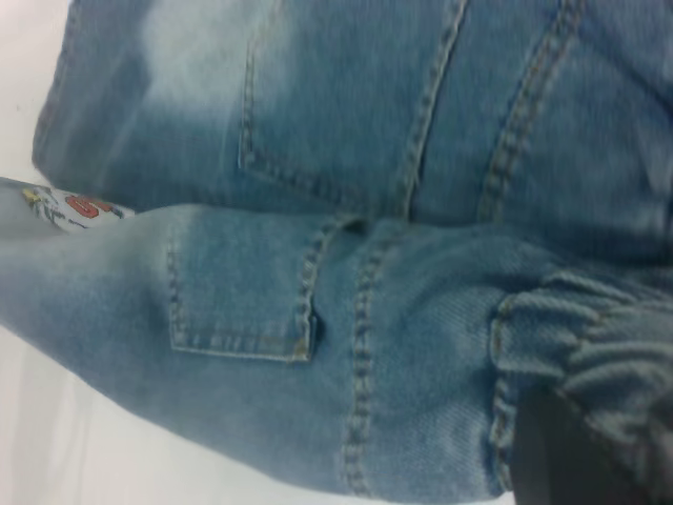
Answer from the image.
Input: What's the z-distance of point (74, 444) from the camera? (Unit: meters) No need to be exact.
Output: Roughly 0.47 meters.
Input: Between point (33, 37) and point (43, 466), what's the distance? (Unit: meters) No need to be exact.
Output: Roughly 0.36 meters in a straight line.
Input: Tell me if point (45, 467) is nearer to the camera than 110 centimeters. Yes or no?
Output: Yes
